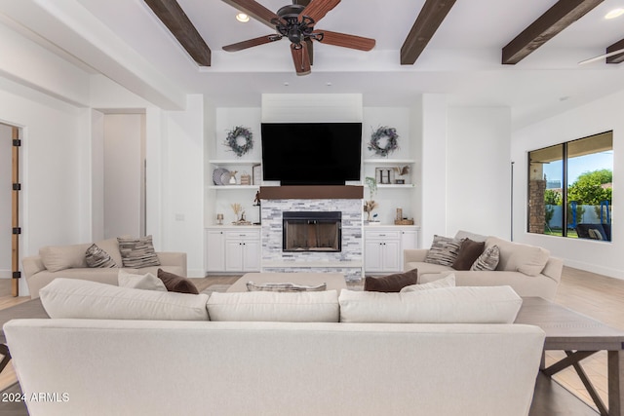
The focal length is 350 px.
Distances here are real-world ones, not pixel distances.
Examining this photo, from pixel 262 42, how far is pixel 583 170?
634 cm

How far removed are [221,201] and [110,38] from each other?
128 inches

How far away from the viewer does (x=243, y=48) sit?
337 centimetres

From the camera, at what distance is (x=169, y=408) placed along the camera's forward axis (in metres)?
1.48

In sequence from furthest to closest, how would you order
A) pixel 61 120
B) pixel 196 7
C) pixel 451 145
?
pixel 451 145
pixel 61 120
pixel 196 7

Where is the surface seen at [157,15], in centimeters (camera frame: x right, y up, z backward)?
(-147, 184, -330)

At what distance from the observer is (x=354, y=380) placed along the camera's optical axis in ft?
4.78

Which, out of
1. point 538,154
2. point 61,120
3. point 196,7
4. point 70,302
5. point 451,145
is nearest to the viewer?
point 70,302

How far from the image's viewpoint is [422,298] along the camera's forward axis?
1578 mm

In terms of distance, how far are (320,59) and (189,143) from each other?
2542mm

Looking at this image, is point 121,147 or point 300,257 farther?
point 121,147

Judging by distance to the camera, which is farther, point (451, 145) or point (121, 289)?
point (451, 145)

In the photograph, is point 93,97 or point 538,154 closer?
point 93,97

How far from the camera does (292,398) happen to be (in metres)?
1.47

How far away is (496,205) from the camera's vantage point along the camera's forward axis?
610cm

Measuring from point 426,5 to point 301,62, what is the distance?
1272 mm

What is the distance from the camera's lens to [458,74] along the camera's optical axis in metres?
4.61

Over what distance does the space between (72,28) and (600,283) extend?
23.6 feet

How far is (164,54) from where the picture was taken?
13.4ft

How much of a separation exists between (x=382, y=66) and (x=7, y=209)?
20.4 ft

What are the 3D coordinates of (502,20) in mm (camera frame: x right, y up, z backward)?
(2028, 1992, -3693)

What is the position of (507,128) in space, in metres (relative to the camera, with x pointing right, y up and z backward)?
(3.47, 1.42, -6.16)

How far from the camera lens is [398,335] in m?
1.44
